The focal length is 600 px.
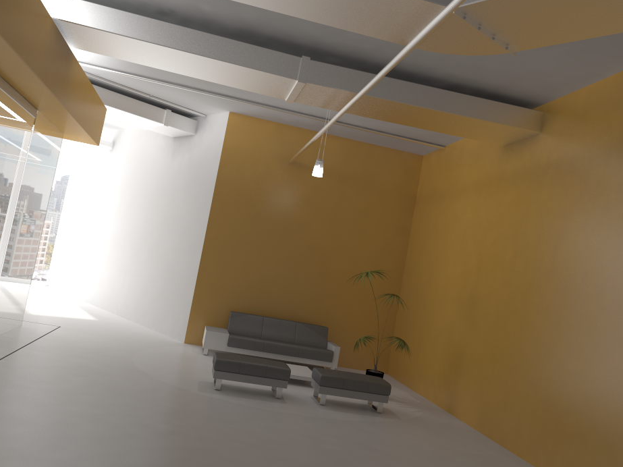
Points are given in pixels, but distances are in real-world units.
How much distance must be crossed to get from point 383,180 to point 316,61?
5014 millimetres

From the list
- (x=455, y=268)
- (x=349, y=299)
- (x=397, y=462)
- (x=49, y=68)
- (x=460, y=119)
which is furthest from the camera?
(x=349, y=299)

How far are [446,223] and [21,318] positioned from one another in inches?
288

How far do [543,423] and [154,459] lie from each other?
4.35m

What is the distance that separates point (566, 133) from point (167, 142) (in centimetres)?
876

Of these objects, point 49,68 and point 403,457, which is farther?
point 49,68

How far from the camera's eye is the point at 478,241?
919cm

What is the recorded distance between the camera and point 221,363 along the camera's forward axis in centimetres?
777

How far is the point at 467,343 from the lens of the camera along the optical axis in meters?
8.92

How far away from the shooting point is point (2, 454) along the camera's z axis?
4.41 m

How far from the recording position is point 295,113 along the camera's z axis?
10679 mm

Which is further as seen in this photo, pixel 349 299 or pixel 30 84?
pixel 349 299

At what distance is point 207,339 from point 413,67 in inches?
224

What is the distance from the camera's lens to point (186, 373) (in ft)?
27.9

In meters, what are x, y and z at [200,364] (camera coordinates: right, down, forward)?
(-1.74, 2.05, 9.45)

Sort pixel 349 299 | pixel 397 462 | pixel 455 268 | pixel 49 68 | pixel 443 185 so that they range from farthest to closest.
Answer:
1. pixel 349 299
2. pixel 443 185
3. pixel 455 268
4. pixel 49 68
5. pixel 397 462

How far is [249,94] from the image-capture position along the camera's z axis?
10.2 metres

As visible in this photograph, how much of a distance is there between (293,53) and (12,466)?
18.7 feet

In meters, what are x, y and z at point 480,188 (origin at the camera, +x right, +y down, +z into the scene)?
(2.67, -0.71, 9.46)

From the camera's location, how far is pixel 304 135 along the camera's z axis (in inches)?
466

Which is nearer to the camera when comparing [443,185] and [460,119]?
[460,119]

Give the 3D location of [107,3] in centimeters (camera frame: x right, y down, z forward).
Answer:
(-250, -282, 731)

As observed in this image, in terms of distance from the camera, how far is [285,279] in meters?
11.7
